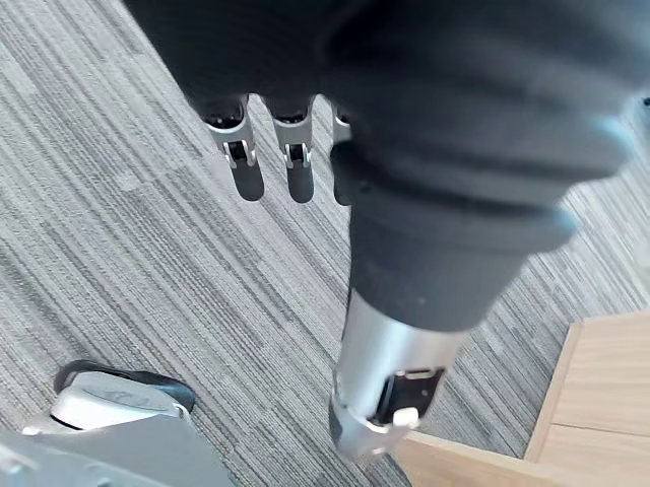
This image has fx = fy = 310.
closer to camera: the spot at pixel [107, 103] or the spot at pixel [452, 211]? Answer in JSON.

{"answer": "spot at pixel [452, 211]"}

Say the depth of the spot at pixel [620, 157]. Use cm. Answer in JSON.

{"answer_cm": 4.6}

Which one is less deep in the scene, the spot at pixel [200, 397] or the spot at pixel [301, 248]? Answer in JSON.

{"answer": "spot at pixel [200, 397]"}

